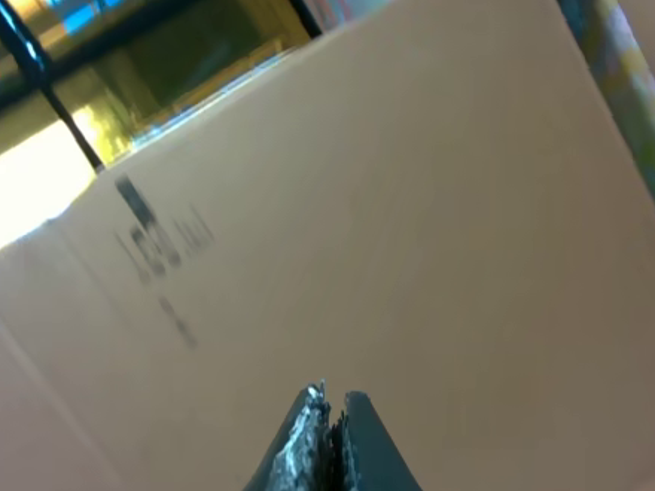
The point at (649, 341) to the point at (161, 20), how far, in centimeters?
268.9 cm
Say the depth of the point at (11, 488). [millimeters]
637 mm
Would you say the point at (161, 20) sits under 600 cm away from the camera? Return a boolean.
True
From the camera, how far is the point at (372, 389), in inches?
25.5 in
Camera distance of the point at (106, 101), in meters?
2.604 m
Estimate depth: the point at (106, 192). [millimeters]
607 mm
